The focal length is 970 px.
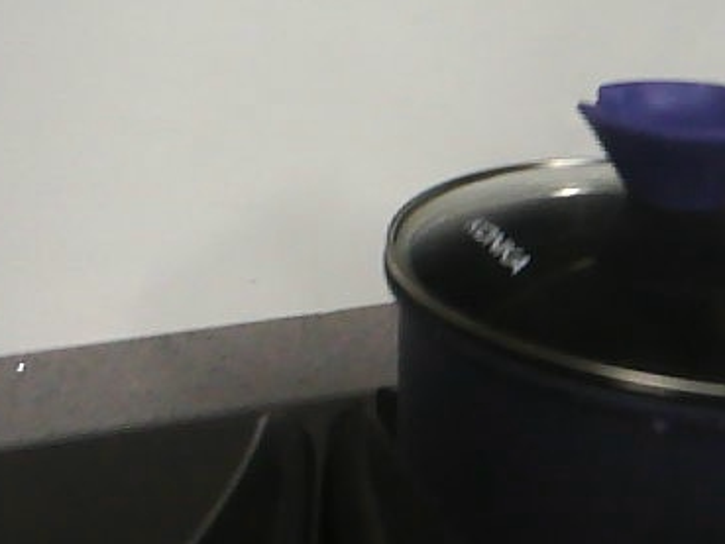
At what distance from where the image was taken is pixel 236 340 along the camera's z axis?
0.55 metres

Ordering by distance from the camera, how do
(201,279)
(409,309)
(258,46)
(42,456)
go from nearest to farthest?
(409,309) < (42,456) < (258,46) < (201,279)

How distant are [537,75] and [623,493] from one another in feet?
1.16

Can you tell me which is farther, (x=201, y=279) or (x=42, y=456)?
(x=201, y=279)

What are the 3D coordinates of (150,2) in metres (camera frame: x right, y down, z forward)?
(-0.107, -0.135, 0.477)

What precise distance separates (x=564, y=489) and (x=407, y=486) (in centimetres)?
17.0

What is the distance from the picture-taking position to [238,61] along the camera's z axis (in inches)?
19.79

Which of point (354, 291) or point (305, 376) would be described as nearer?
point (305, 376)

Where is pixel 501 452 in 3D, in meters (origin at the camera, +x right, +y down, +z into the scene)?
(0.037, 0.048, 0.266)

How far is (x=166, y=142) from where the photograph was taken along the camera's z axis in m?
0.51

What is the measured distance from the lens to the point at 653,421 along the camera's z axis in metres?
0.23

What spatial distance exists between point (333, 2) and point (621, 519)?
336 millimetres

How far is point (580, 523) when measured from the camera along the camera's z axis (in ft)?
0.84

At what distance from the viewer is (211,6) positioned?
0.49 metres

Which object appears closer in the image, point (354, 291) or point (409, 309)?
point (409, 309)

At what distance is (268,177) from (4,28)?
158mm

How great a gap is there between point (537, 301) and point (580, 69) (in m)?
0.34

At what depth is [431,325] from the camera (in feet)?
0.88

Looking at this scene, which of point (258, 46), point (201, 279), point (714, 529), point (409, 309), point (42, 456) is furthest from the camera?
point (201, 279)

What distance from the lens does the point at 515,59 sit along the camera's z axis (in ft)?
1.79

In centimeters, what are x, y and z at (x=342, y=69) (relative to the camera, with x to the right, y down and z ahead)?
(-1.1, -11.0, 52.2)

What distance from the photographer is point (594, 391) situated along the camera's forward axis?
234 millimetres

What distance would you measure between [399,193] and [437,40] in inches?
3.60
